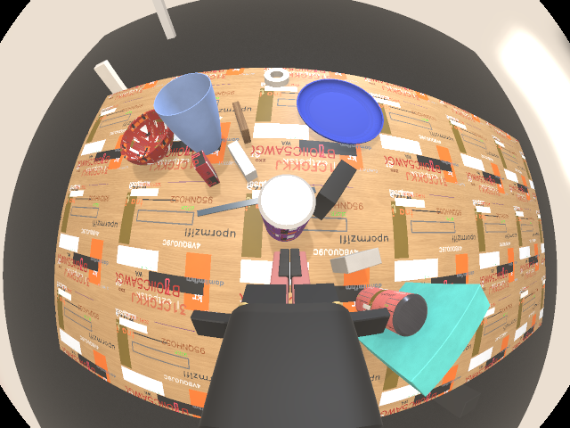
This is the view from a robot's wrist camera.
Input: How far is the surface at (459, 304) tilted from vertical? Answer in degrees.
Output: 0
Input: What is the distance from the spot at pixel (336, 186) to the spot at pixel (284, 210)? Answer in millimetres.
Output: 85
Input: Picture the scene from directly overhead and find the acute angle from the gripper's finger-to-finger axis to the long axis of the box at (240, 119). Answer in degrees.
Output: 71
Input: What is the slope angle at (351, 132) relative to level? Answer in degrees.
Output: 2
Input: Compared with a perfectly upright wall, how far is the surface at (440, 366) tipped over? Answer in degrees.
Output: 90
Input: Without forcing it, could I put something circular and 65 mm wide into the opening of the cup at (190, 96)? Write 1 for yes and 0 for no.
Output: 1
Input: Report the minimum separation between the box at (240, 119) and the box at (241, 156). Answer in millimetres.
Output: 14
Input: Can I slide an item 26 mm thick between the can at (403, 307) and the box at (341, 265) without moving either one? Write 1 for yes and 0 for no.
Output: 1
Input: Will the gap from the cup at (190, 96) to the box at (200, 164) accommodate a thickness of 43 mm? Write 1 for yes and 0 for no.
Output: 0
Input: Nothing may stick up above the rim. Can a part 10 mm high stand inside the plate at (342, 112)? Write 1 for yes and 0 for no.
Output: 1
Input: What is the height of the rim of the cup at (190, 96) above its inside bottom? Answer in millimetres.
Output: 143
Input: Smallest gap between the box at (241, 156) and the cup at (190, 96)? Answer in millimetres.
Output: 24
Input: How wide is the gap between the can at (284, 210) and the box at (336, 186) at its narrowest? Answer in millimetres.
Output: 12
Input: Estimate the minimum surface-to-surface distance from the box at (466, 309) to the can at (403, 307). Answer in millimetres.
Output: 5
